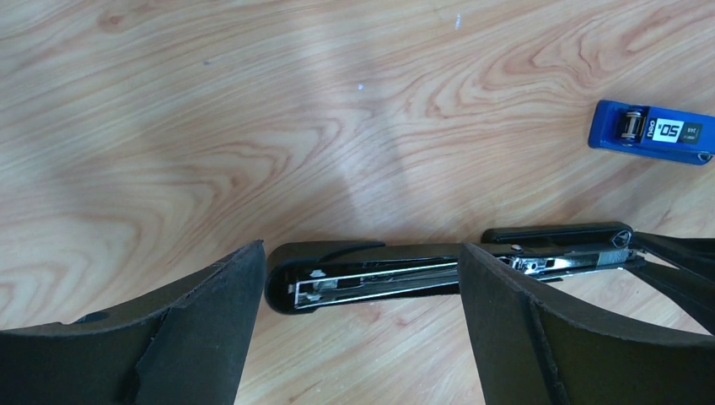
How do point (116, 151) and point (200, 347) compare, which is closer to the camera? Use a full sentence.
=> Checking point (116, 151) against point (200, 347), the one with less depth is point (200, 347).
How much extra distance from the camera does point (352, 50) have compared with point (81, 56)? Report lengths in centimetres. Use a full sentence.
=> Point (352, 50) is more remote from the camera than point (81, 56) by 3.9 centimetres.
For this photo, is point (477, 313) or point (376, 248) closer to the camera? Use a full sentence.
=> When point (477, 313) and point (376, 248) are compared by distance to the camera, the closer is point (477, 313).
